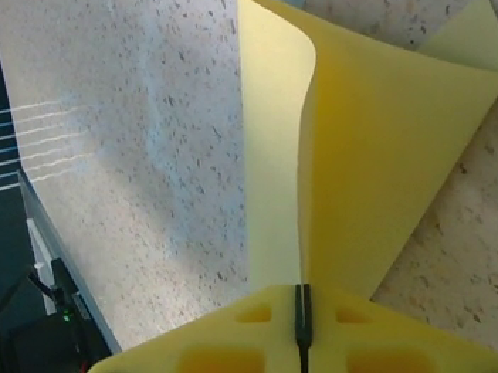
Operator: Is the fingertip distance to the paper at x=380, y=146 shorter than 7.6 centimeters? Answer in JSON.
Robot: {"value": true}
